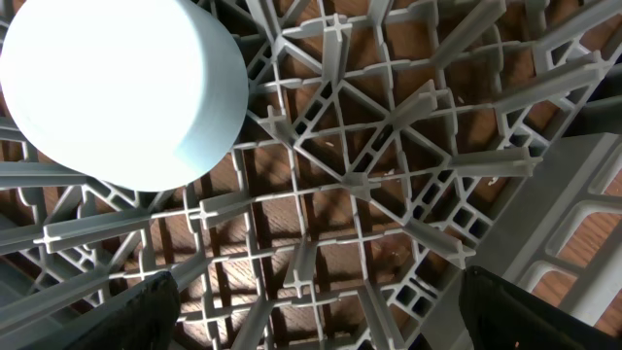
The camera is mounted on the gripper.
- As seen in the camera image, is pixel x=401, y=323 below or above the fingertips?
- below
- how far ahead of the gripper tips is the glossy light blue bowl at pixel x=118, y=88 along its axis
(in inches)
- 2.9 in
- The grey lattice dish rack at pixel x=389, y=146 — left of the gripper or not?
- no
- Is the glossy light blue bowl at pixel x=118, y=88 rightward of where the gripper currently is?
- no
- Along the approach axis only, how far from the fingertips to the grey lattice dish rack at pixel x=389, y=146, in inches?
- 5.5 in
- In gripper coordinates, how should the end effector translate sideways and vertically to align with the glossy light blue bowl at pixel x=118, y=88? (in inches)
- left 3.5 in / up 1.8 in
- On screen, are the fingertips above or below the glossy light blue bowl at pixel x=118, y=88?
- below
